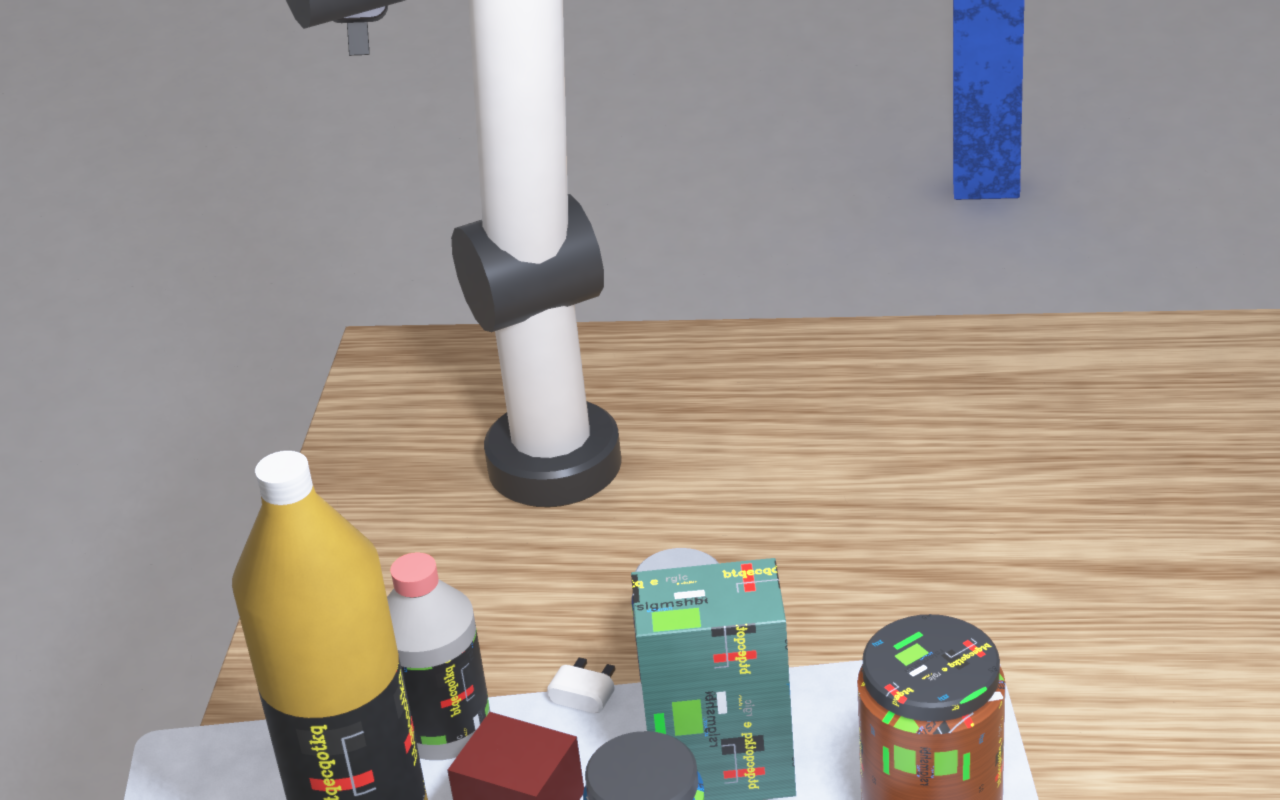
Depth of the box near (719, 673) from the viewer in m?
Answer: Approx. 1.33 m
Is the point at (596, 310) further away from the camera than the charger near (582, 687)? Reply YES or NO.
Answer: YES
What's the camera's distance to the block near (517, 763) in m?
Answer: Approx. 1.38 m
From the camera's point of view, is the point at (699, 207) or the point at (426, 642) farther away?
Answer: The point at (699, 207)
